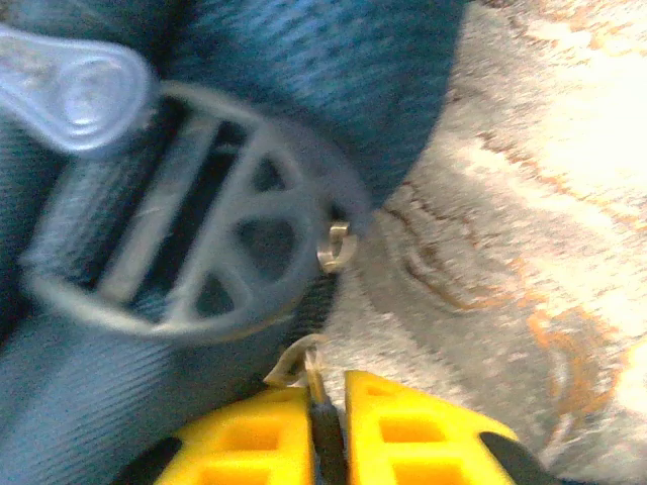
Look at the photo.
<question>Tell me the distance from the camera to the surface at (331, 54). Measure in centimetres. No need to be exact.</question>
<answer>6</answer>
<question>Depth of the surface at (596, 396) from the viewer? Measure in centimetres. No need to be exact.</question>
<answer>11</answer>
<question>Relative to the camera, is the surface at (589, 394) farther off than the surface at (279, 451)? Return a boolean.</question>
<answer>True</answer>
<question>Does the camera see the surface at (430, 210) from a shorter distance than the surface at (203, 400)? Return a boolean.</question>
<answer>False</answer>
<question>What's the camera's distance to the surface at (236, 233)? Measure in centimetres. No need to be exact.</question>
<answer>5</answer>
